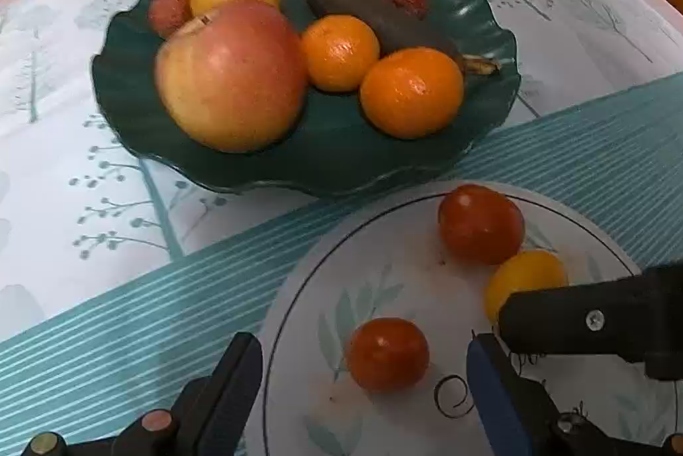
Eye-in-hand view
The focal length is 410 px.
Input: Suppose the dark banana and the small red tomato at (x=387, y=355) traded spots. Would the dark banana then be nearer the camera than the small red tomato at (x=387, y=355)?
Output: Yes
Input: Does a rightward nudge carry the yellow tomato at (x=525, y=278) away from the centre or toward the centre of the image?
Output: Away from the centre
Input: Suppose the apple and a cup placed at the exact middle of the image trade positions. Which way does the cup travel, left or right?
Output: Left
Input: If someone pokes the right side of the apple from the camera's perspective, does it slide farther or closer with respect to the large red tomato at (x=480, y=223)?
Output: Farther
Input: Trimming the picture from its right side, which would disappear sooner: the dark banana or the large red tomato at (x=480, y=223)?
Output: The large red tomato
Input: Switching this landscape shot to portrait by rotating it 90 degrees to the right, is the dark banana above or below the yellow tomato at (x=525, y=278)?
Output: Above
